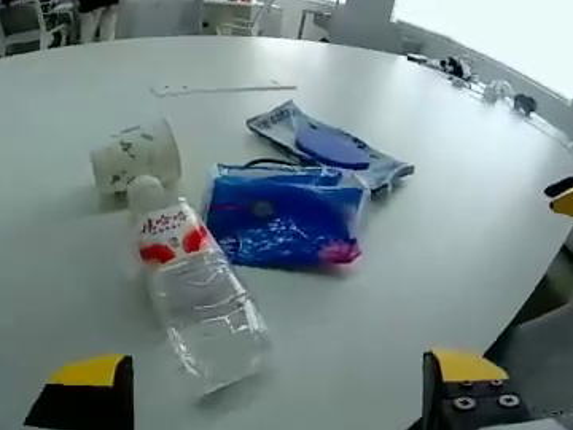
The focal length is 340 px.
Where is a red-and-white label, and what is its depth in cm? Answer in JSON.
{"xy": [174, 233], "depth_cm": 20.4}
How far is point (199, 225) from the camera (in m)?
0.22
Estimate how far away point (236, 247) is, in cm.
27.2
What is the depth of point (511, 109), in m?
1.17
